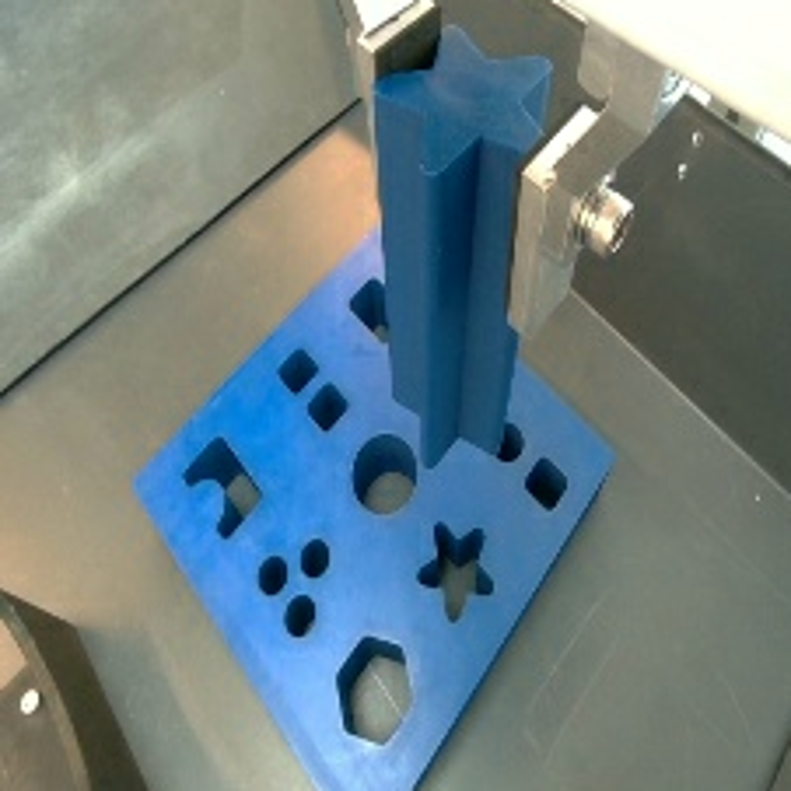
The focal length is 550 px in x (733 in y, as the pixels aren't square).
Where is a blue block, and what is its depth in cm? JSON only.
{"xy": [267, 502], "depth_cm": 35.1}
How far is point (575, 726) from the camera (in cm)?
33.9
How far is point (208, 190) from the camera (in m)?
0.508
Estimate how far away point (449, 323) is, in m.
0.148
